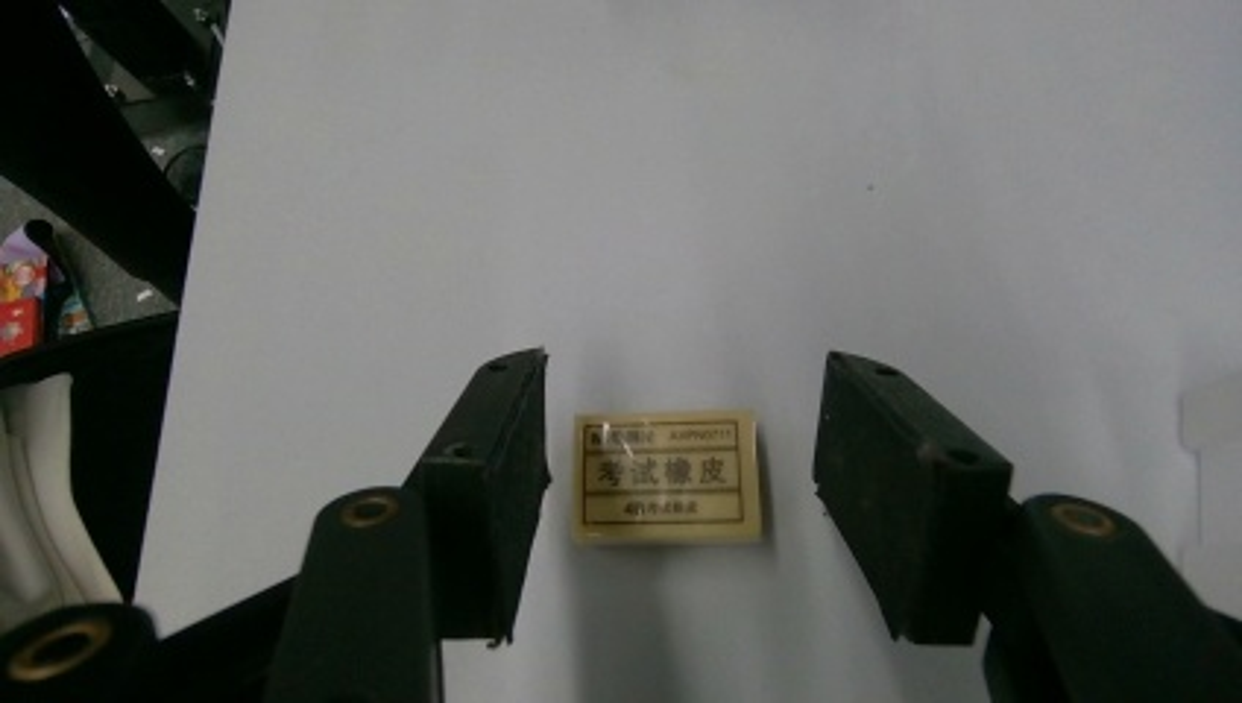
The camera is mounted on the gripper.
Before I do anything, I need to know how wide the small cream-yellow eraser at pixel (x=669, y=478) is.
It's about 2.2 cm across.
